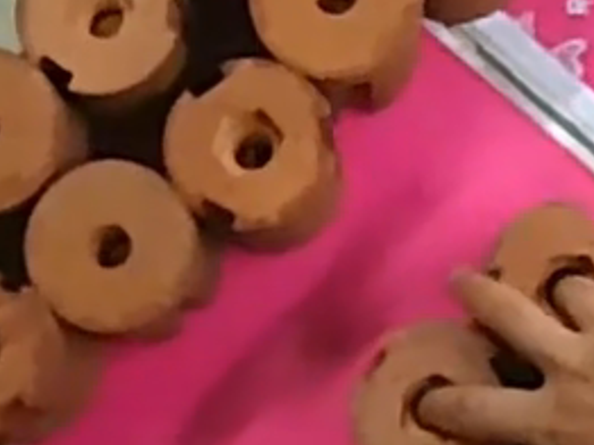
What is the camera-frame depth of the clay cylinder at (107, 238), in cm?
70.3
